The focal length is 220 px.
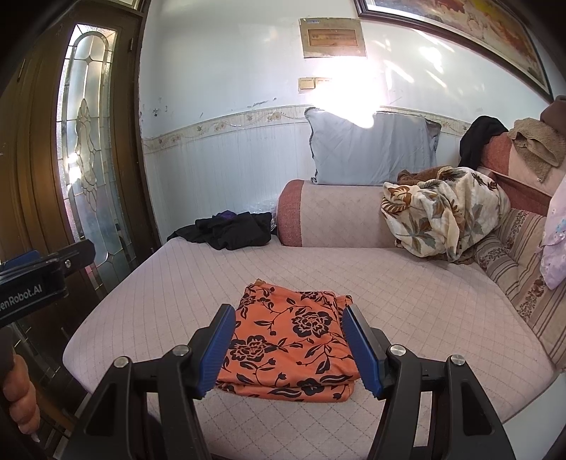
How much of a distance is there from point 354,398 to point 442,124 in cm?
123.0

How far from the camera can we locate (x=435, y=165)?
0.851 m

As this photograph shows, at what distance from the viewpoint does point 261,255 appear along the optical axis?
76.8 cm

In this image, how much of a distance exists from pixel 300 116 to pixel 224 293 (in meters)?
0.862

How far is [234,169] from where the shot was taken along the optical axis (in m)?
1.075

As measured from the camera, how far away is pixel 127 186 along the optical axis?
3.051ft

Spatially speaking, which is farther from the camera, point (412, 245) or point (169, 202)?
point (169, 202)

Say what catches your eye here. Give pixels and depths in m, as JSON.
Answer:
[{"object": "orange floral cloth", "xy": [290, 336], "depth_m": 0.365}, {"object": "sofa seat", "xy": [406, 294], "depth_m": 0.507}, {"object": "cream flowered blanket", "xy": [442, 212], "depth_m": 0.571}]

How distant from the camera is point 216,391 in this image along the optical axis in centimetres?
29.5

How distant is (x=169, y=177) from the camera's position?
44.99 inches

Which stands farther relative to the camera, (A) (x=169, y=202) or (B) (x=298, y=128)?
(A) (x=169, y=202)

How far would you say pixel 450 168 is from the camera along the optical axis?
24.12 inches

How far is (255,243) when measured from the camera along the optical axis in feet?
2.654

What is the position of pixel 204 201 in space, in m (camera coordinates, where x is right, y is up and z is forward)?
(-0.482, 0.277, 1.183)

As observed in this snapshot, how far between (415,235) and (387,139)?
0.458 metres

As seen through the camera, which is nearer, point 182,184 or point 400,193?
point 400,193

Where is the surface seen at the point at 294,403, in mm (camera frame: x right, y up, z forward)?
(12, -242, 279)

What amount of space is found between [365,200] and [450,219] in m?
0.346
